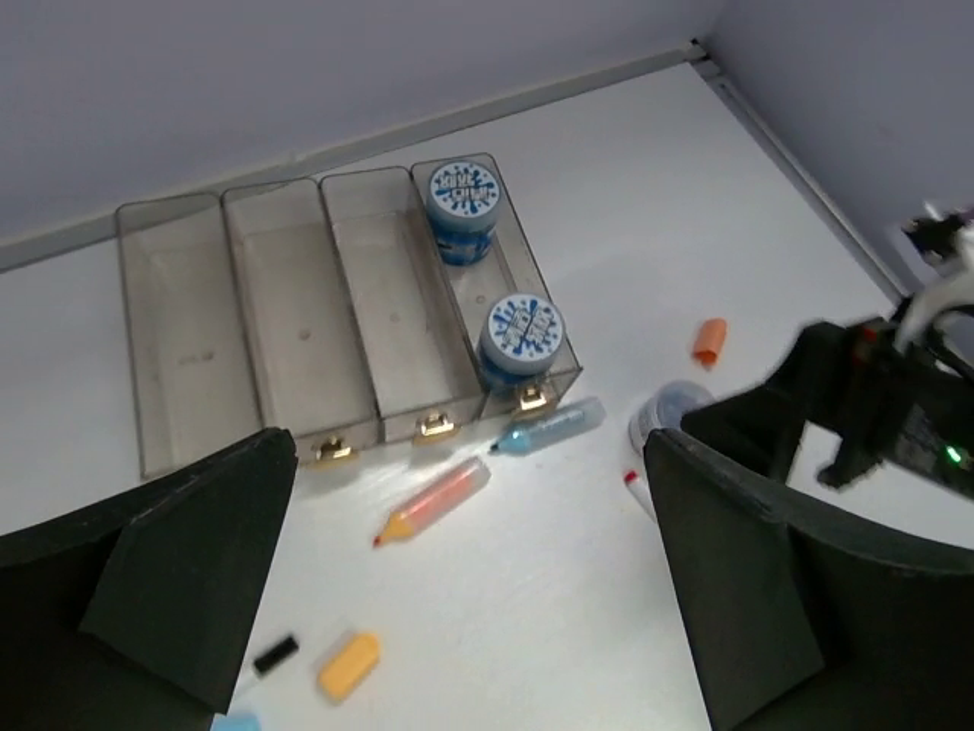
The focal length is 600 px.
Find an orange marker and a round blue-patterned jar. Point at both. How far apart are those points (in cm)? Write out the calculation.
Orange marker: at (454, 486), depth ≈ 46.2 cm
Round blue-patterned jar: at (464, 189), depth ≈ 50.3 cm
Offset across the image ≈ 24.3 cm
Depth offset = 50.3 − 46.2 = 4.1 cm
Total distance = √(offset across the image² + depth offset²) = √(24.3² + 4.1²) = 24.6 cm
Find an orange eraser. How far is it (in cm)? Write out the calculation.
Position in the image: (711, 335)
Opposite edges: (701, 363), (717, 319)
Span in pixels = √((717 − 701)² + (363 − 319)²) = 47 px
True span ≈ 4.5 cm
Depth = focal length × true span / span in pixels = 600 × 4.5 / 47 = 57.4 cm
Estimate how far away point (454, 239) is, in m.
0.516
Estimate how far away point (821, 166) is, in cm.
69.5
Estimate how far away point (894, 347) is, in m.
0.291
